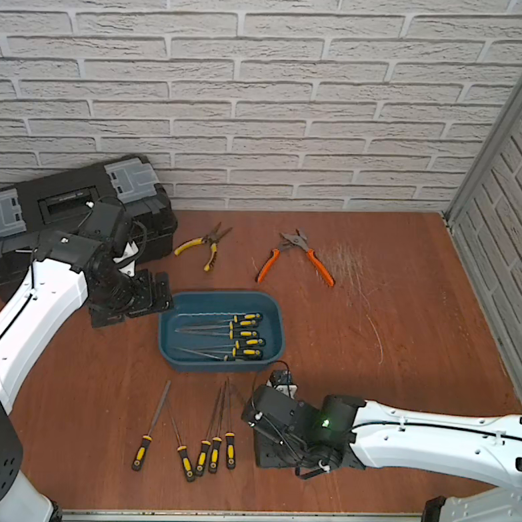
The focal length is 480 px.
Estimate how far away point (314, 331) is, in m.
1.015
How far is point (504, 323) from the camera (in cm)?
107.7
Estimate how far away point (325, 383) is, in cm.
94.5
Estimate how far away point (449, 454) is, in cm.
49.3
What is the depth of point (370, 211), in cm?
126.4
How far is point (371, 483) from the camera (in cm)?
83.3
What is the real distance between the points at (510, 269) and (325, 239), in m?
0.397
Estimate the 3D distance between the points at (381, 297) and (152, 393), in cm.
54.7
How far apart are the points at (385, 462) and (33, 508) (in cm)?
44.0
